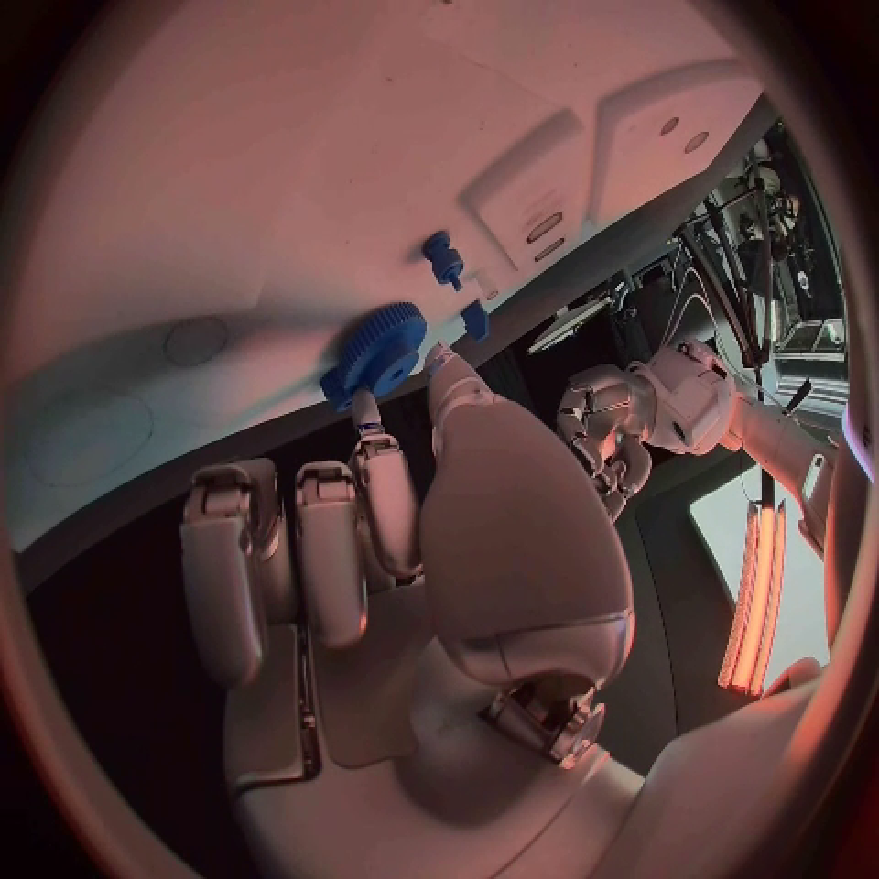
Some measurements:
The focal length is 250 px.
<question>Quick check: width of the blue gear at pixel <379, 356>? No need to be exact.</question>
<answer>0.04m.</answer>
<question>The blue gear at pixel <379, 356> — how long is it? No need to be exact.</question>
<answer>0.08m.</answer>
